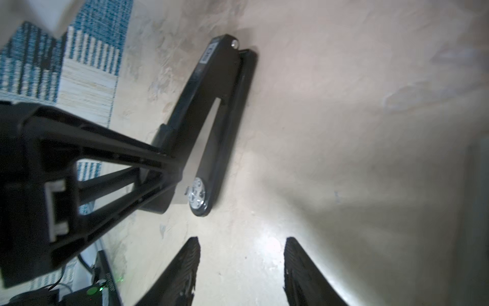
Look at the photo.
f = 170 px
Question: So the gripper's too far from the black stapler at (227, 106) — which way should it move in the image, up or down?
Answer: Up

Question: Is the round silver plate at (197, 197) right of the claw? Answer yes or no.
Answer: No

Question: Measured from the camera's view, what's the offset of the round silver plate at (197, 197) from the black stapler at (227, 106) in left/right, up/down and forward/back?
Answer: 3.2 cm to the left / 8.1 cm down / 1.7 cm forward

